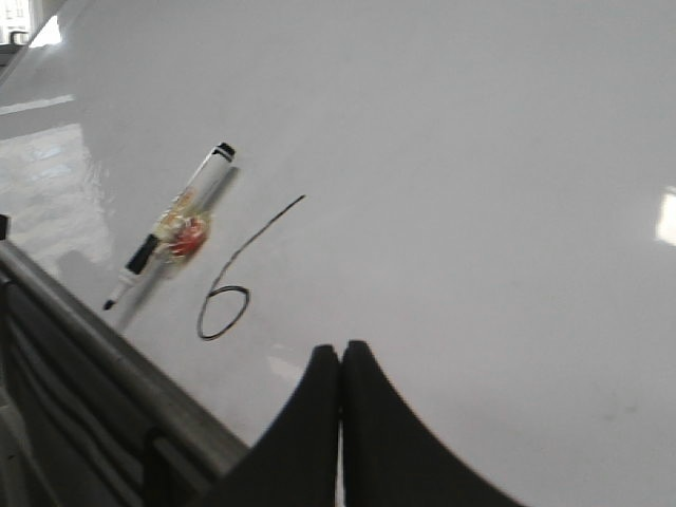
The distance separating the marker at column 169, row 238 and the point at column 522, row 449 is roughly 26.3 cm.
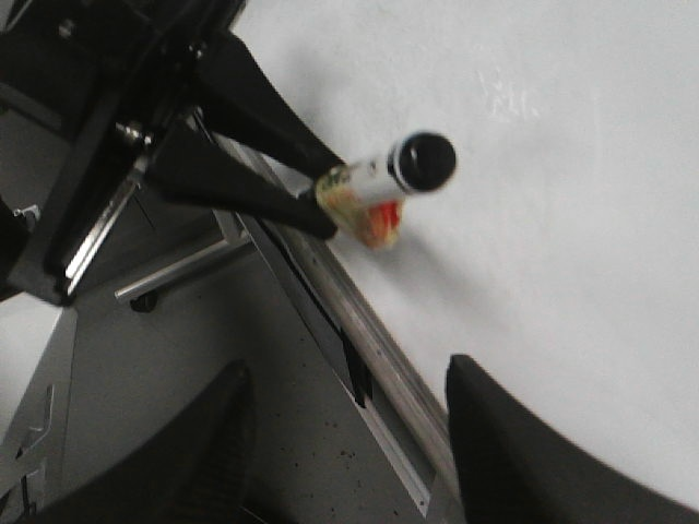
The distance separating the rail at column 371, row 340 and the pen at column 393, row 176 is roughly 13.5 cm.
